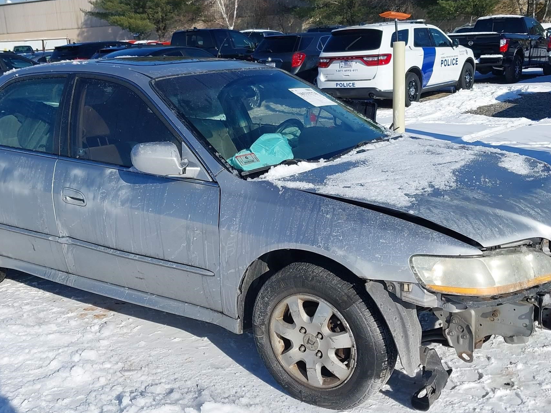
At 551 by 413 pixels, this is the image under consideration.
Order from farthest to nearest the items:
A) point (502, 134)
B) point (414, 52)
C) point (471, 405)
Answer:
point (414, 52), point (502, 134), point (471, 405)

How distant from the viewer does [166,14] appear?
45.2 m

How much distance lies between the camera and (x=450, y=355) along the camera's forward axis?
3.82 metres

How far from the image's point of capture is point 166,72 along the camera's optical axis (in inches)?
164

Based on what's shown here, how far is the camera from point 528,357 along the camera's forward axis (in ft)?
12.3

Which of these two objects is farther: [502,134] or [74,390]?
[502,134]

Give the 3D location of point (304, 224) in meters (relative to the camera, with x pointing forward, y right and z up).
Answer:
(3.21, 0.14, -0.09)

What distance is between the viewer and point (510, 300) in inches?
119

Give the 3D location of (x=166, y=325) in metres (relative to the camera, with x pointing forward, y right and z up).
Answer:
(4.40, -0.71, -0.78)

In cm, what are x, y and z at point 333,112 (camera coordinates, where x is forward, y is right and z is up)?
(454, 39, 64)

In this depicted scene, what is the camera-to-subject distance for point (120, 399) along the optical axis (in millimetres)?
3516

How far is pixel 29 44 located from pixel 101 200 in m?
56.2

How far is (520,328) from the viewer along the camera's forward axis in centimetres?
315

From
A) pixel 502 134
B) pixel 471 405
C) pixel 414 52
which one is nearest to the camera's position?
pixel 471 405

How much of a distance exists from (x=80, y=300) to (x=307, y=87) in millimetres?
2236

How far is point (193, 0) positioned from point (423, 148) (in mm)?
44928

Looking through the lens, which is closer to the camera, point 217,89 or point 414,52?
point 217,89

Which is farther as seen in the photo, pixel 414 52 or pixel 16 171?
pixel 414 52

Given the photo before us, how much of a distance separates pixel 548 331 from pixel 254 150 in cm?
207

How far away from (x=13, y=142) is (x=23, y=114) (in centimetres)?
21

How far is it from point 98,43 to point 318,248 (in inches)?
861

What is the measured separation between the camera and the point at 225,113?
400cm

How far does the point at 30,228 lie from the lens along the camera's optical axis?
439 centimetres
